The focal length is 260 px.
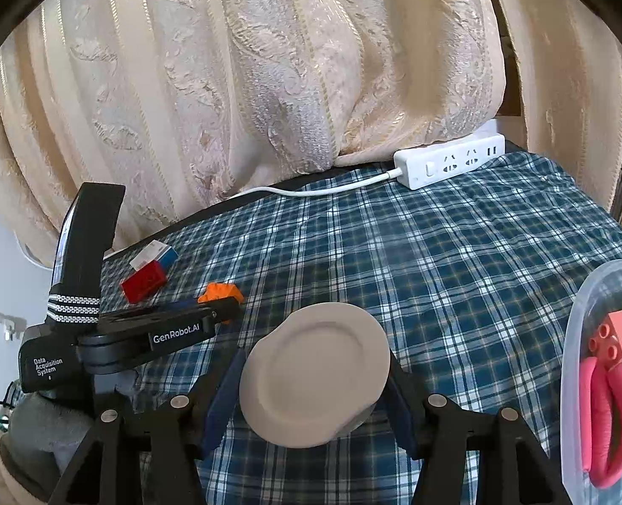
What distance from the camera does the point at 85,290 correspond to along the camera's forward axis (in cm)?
9.0

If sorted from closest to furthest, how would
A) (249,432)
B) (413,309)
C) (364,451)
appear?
(364,451) → (249,432) → (413,309)

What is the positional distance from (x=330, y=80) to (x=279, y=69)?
65mm

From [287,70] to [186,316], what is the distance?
27.3cm

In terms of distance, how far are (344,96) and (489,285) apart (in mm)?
275

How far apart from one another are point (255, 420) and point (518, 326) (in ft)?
0.542

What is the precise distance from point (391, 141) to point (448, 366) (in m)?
0.274

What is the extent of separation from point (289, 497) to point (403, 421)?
93 mm

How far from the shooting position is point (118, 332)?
0.293 feet

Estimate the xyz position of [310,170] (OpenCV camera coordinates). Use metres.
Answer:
(0.000, -0.122, 0.376)

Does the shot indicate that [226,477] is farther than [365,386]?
Yes

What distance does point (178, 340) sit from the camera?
118mm

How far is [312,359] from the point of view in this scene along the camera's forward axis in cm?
9.8

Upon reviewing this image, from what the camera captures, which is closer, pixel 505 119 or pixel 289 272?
pixel 289 272

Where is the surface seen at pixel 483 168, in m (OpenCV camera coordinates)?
(0.232, -0.121, 0.287)

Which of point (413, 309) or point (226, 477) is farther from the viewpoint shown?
point (413, 309)

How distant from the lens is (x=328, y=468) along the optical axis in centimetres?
10.4

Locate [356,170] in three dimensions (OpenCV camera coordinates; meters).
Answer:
(0.065, -0.121, 0.367)

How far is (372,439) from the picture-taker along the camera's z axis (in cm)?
11.1

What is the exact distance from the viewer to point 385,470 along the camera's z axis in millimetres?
94

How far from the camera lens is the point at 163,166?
1.283 ft

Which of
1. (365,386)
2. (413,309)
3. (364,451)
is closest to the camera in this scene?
(365,386)

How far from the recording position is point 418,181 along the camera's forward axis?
28.5 centimetres
